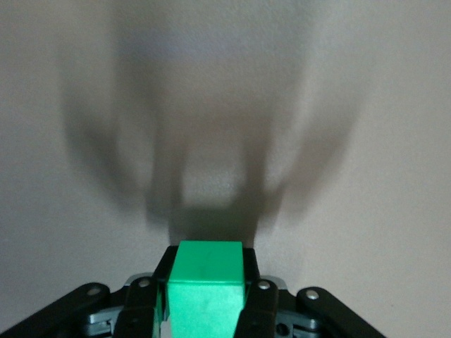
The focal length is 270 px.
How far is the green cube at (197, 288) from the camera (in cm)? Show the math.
Real size ≈ 3.3 cm
Opposite edges: (166, 288), (244, 290)
Size in pixels = √((244 − 166)² + (290 − 288)²) = 78 px
Depth = focal length × real size ÷ size in pixels = 270 × 3.3 ÷ 78 = 11.4 cm
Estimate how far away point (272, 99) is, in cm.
12.8
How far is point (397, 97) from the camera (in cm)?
12.5
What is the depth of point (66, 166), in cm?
14.6
